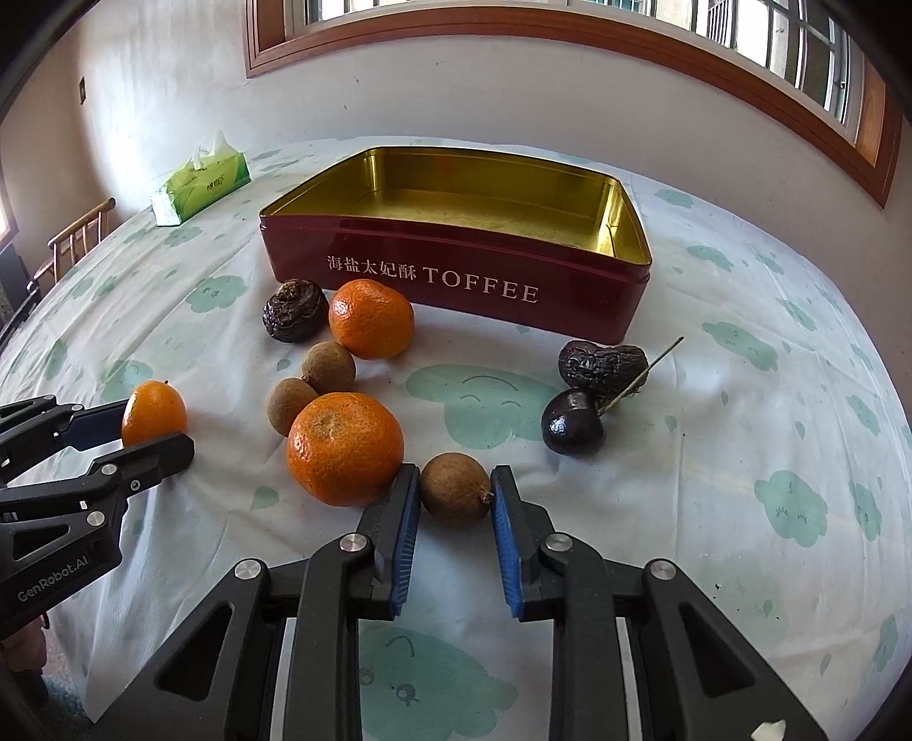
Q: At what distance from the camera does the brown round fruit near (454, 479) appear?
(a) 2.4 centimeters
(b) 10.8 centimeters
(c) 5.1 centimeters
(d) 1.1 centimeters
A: (b) 10.8 centimeters
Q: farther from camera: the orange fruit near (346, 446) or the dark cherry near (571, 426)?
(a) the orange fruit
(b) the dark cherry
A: (b) the dark cherry
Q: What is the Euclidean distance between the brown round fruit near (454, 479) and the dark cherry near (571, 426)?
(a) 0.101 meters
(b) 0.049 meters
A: (b) 0.049 meters
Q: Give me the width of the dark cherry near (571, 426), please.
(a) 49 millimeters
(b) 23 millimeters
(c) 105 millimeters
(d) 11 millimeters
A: (b) 23 millimeters
